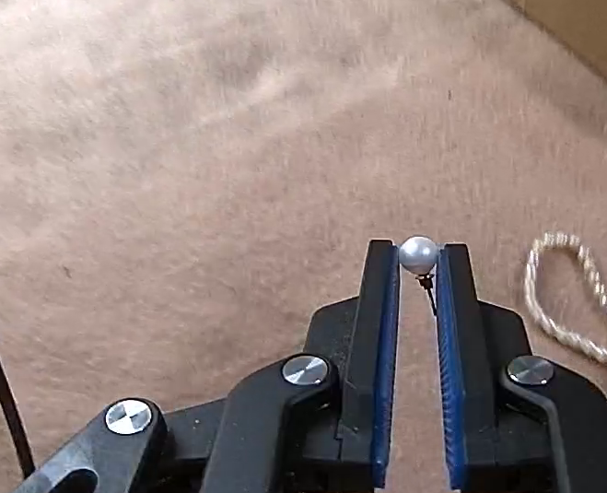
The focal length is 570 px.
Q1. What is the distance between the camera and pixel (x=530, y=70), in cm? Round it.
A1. That's 20 cm.

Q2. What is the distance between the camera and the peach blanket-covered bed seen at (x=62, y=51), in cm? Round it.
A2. That's 21 cm.

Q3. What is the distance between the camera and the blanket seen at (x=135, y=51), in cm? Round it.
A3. That's 21 cm.

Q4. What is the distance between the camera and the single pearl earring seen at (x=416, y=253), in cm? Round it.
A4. That's 12 cm.

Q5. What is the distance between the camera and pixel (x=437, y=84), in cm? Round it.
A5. That's 20 cm.

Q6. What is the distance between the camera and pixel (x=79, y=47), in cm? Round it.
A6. That's 21 cm.

